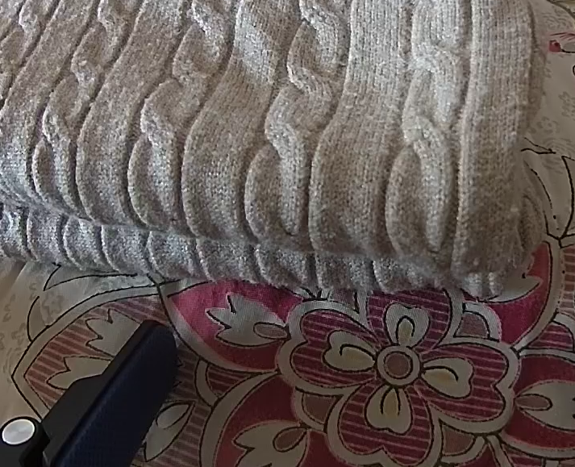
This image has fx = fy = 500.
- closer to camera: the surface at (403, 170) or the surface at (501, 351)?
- The surface at (403, 170)
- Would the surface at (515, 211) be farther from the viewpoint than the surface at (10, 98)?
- No
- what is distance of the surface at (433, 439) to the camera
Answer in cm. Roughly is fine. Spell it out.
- Ten centimetres
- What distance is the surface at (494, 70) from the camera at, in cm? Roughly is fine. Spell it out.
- Eight centimetres
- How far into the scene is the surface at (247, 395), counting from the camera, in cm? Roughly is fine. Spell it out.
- Eleven centimetres
